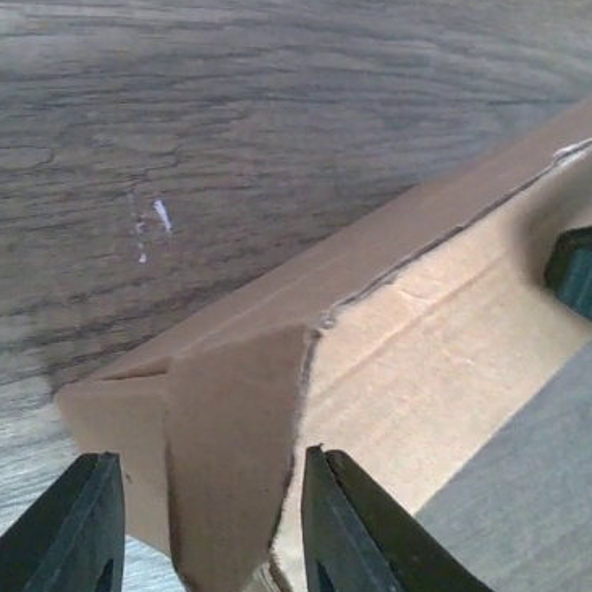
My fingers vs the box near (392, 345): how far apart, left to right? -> Right by 1.5 inches.
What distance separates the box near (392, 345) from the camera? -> About 5.5 inches.
